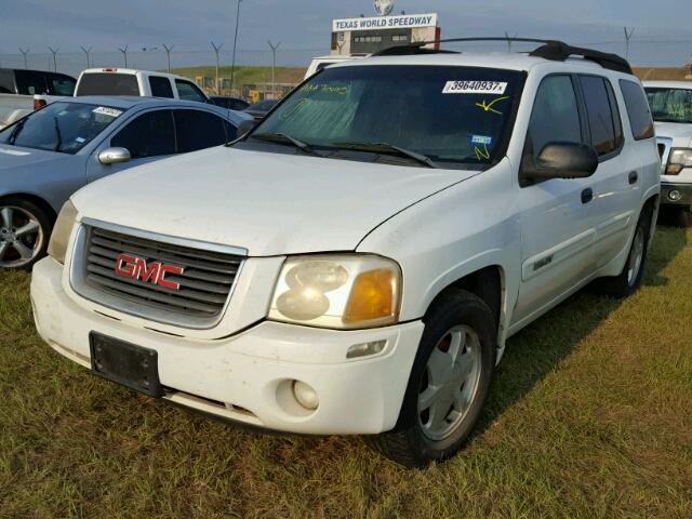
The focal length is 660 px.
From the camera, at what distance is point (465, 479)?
265cm

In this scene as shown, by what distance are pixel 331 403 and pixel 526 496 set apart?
3.11ft

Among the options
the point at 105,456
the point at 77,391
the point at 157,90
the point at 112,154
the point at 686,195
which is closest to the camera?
the point at 105,456

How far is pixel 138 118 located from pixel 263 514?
462 centimetres

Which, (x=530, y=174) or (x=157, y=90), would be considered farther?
(x=157, y=90)

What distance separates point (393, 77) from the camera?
375 centimetres

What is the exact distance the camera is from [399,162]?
124 inches

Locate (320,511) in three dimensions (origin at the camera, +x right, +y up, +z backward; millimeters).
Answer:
(-95, -944, -2463)

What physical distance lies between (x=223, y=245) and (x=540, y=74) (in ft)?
6.93

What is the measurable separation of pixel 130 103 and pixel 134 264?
423 cm

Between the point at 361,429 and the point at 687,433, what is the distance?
185cm

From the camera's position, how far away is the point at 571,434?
10.1ft

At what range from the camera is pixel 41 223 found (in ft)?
17.1

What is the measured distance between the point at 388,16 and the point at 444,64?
83.0ft

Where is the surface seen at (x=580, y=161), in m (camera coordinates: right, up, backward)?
(1.08, 0.45, -3.04)

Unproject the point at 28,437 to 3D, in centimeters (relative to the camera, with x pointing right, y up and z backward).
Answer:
(-138, -77, -286)

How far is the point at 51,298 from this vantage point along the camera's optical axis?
2727 mm

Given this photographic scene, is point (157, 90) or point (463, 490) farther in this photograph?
point (157, 90)

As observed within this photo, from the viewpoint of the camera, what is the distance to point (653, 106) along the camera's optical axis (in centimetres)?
966

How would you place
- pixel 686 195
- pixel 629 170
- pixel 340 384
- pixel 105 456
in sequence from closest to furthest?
pixel 340 384 → pixel 105 456 → pixel 629 170 → pixel 686 195

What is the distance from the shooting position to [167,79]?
11266 mm

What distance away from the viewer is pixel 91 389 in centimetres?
326

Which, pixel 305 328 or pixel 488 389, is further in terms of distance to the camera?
pixel 488 389
